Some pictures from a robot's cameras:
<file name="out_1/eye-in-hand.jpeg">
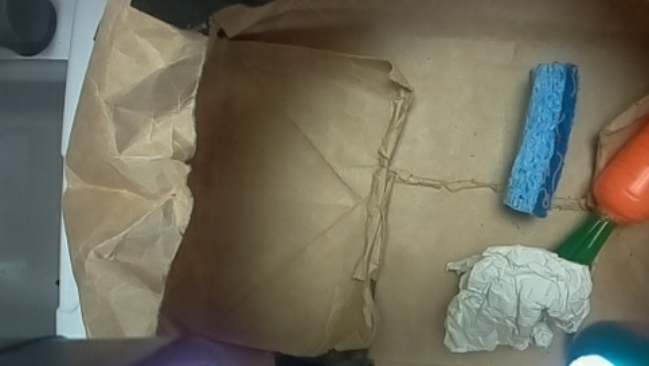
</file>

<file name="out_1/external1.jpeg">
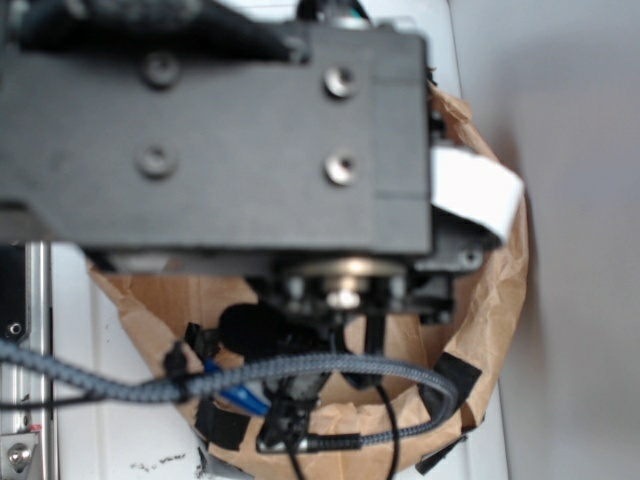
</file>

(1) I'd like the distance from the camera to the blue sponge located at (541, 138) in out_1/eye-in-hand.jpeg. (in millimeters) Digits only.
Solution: 191
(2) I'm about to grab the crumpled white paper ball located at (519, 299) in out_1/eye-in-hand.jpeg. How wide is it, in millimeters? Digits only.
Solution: 57
